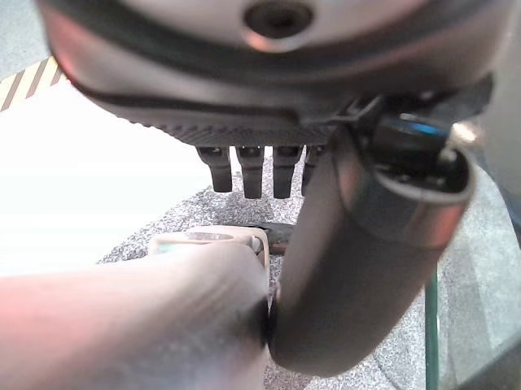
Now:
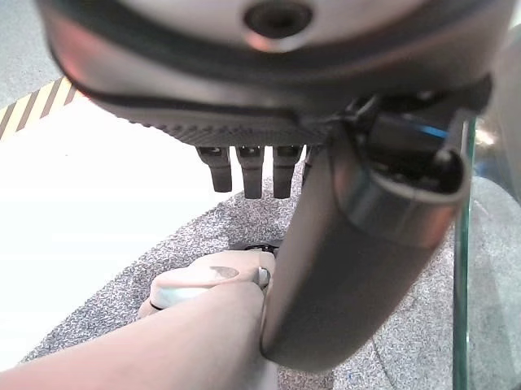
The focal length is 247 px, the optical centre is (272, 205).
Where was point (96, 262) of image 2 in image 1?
[84, 243]
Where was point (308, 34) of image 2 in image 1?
on the gripper
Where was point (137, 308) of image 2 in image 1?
hidden
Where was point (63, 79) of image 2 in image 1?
[49, 59]
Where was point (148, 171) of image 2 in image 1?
[137, 153]
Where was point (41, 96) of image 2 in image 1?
[27, 76]
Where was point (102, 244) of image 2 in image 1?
[89, 224]
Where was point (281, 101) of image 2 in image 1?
on the gripper
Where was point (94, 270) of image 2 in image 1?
[81, 250]
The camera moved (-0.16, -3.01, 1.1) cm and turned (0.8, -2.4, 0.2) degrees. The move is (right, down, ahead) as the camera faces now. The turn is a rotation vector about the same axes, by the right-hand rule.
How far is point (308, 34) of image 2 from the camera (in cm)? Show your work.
Match in image 1: it moves with the camera, so can't triangulate
Estimated depth ≈ 4.5 cm
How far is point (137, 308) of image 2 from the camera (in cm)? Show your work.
Match in image 1: hidden, so can't triangulate
Estimated depth ≈ 45.7 cm
